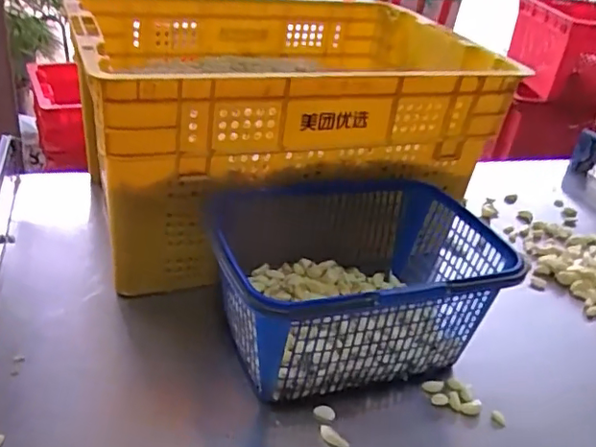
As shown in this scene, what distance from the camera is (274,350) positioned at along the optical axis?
59.8 centimetres

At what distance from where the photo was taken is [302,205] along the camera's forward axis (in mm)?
756

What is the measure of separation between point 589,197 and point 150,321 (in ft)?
3.36

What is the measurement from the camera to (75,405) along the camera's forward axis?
2.112ft

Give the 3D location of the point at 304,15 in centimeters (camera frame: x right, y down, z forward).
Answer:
(1.2, -38.2, 104.8)

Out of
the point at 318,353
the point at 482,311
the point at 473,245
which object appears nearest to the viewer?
the point at 318,353

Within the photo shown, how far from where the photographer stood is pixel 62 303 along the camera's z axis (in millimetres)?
745

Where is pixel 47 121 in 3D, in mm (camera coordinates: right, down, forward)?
(-810, -331, 1794)

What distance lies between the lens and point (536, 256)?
0.97 meters

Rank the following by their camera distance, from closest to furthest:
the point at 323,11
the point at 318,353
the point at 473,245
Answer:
the point at 318,353 < the point at 473,245 < the point at 323,11

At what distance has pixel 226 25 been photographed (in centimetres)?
102.7

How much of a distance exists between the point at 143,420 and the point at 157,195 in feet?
0.88

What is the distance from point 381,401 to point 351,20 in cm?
70.6

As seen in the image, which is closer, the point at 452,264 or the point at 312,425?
the point at 312,425

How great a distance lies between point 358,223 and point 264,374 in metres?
0.27

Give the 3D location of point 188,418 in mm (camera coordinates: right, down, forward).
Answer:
(-125, 224, 645)

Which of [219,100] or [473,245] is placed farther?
[473,245]

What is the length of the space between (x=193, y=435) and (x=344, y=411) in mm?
171

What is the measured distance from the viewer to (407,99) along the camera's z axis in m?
0.75

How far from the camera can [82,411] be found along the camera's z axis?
2.098 feet

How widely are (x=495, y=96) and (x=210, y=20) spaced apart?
0.53 meters

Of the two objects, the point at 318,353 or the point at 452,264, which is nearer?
the point at 318,353

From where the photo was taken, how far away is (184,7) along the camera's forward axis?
1.00 m
